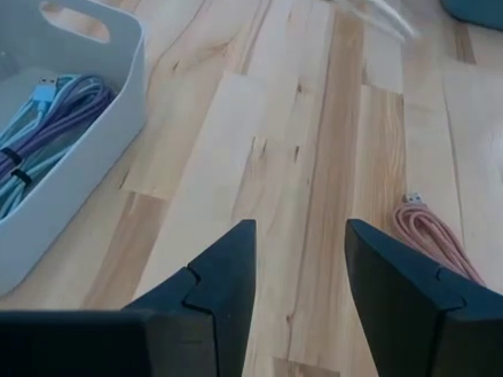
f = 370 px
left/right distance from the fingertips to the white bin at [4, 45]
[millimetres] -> 225 to the left
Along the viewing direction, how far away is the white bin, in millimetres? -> 296
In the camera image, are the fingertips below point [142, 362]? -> no
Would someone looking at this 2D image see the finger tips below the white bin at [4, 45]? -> yes
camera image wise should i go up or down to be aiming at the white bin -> up
